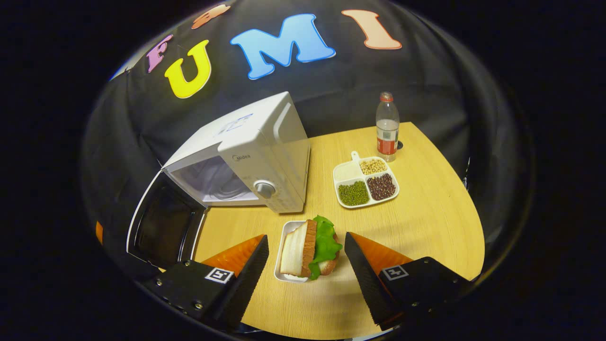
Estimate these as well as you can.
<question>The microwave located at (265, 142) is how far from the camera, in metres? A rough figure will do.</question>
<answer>0.23 metres.</answer>
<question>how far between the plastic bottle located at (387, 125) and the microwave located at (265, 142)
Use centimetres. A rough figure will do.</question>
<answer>29 centimetres.</answer>
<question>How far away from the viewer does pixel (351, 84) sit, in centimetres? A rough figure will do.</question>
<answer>45 centimetres.</answer>
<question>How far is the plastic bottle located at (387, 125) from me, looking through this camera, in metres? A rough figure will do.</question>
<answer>0.31 metres.</answer>
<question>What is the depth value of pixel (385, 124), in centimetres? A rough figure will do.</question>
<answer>32 centimetres.</answer>
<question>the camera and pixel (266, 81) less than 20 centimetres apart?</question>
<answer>No.</answer>
